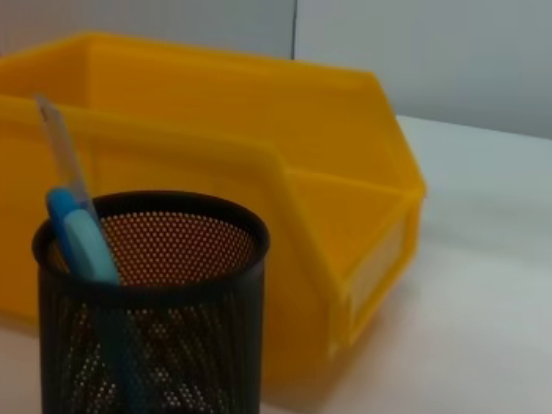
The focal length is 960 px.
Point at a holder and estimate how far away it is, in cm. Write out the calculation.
Location: (151, 332)
Endpoints: (41, 332), (261, 332)
Size in pixels = 261 - 41 = 220 px
Real size ≈ 7.6 cm
Distance from the camera = focal length × real size / size in pixels = 960 × 7.6 / 220 = 33.2 cm
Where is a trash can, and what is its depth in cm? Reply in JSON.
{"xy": [181, 144], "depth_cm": 40.7}
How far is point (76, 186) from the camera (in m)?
0.345
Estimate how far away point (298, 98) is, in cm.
52.4
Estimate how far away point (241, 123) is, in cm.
53.9
